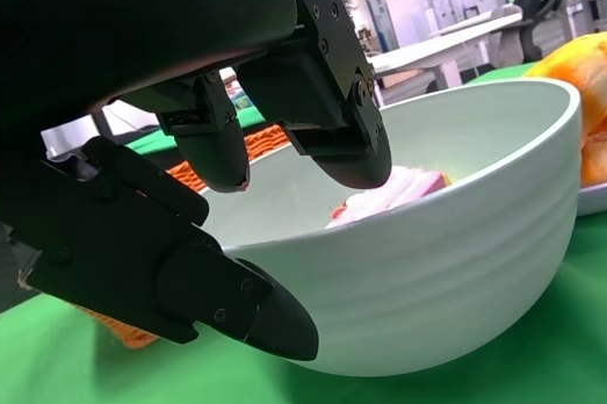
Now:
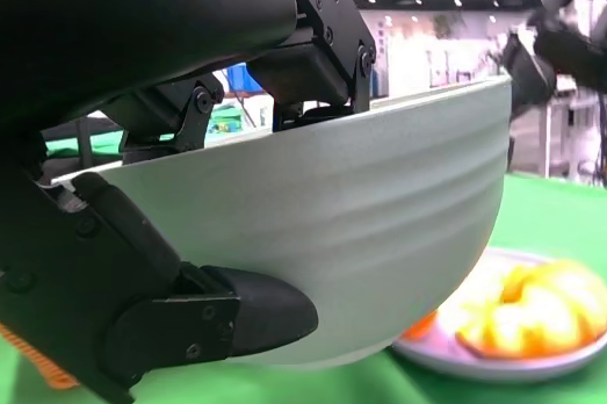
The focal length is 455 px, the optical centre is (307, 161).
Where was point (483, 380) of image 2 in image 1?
[591, 215]
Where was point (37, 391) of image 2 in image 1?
[116, 357]
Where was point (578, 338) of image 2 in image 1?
out of view
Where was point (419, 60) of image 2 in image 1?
[421, 9]
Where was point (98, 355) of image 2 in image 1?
on the gripper
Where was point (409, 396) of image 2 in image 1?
hidden
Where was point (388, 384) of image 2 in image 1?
hidden
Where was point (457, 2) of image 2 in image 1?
out of view
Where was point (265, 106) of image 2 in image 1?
hidden
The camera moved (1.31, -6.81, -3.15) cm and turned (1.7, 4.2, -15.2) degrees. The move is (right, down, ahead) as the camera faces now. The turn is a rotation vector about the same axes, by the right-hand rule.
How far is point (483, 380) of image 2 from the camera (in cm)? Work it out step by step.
Match in image 1: (591, 215)
Lens distortion: small
With the camera's turn undone = (591, 215) rotated by (-1.7, -4.2, 15.2) degrees = (524, 292)
Disparity in y = 292 - 380 = -88 px
Pixels from centre = 292 - 161 = 131 px
Depth = (focal length × move down - pixels from centre × move ahead) / disparity = (455 × (-6.81) - 131 × (-3.15)) / (-88) = (-3098.55 - (-412.65)) / (-88) = -2685.9 / (-88) = 30.5 cm
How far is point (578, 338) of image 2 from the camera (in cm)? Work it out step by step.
Match in image 1: out of view, so can't triangulate
Depth by eye ≈ 29.3 cm
